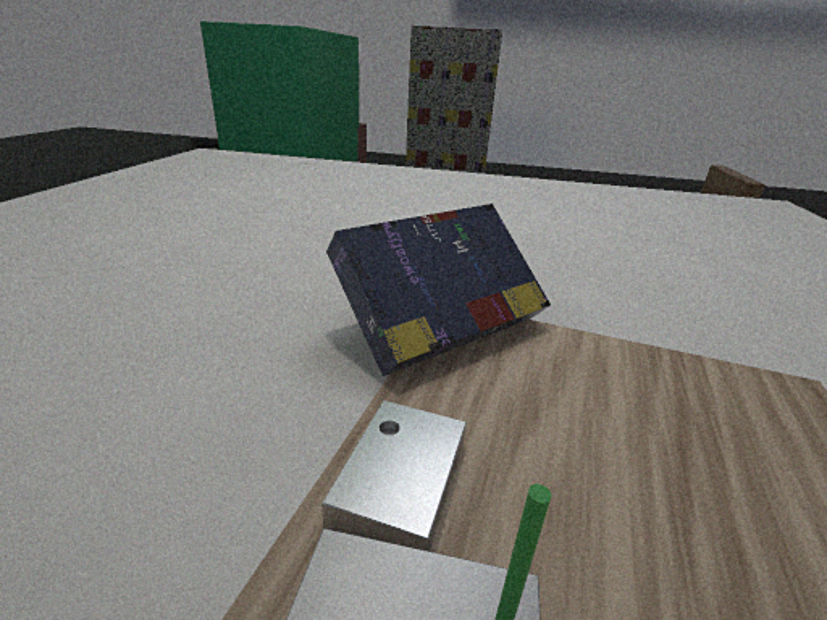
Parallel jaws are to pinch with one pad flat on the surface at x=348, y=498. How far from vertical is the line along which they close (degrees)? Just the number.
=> 0
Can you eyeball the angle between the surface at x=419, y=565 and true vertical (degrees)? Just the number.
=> 90
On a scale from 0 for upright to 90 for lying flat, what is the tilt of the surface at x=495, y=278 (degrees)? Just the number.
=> 52
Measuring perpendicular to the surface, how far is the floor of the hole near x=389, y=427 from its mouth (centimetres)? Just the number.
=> 0.5
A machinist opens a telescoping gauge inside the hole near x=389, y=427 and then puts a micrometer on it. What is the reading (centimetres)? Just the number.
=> 1.0
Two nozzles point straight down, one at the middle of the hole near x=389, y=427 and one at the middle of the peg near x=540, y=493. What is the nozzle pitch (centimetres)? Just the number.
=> 9.6
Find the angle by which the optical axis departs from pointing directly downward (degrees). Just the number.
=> 61
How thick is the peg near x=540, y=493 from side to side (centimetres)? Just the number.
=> 0.5
